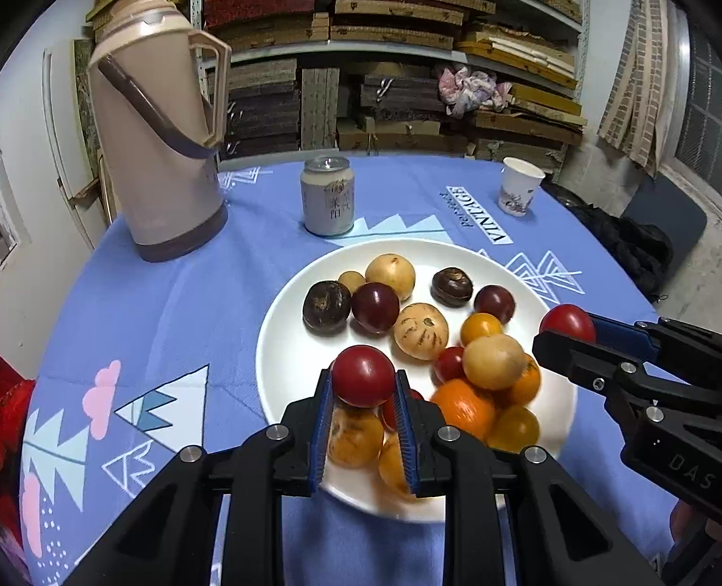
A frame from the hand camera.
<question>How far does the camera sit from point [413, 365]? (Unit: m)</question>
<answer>About 0.226 m from the camera.</answer>
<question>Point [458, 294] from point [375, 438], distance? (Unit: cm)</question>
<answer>They're about 15.8 cm apart.</answer>
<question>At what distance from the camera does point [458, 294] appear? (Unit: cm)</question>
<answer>Maybe 25.8 cm.</answer>
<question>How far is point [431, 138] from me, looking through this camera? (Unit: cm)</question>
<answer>I'd say 120.0 cm.</answer>
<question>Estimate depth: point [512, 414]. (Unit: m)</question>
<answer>I'd estimate 0.160 m.</answer>
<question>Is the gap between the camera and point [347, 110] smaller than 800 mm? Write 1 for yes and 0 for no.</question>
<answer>0</answer>
